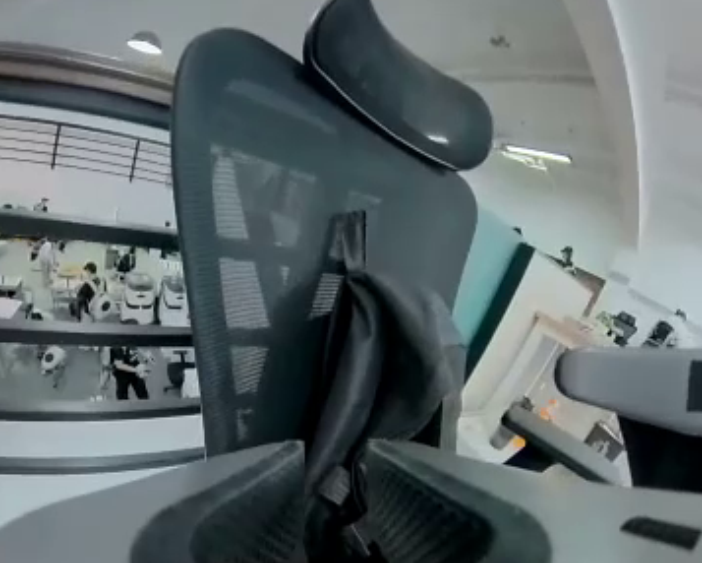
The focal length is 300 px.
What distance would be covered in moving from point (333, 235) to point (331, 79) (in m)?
0.159

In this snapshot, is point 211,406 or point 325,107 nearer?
point 211,406

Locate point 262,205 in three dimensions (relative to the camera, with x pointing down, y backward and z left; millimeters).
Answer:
(-67, -249, 76)

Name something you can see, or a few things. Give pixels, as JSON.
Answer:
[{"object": "bag", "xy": [384, 361]}]

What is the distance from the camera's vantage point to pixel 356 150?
1.074 feet

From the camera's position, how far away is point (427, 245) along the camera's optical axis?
0.464 meters

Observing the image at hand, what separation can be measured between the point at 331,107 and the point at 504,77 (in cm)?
454.3

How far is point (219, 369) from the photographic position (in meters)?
0.228

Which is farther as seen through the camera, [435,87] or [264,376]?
[435,87]

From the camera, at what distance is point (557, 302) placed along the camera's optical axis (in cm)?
129.9

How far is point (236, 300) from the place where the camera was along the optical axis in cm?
24.0

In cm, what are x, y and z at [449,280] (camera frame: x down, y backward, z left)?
(-0.3, -52.2, -17.6)

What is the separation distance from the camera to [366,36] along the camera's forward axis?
0.896 feet

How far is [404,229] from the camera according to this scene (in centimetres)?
41.7

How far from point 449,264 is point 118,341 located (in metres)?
0.580

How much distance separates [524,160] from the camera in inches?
198.44

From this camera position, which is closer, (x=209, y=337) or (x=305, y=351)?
(x=209, y=337)

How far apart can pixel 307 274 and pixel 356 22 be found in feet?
0.858
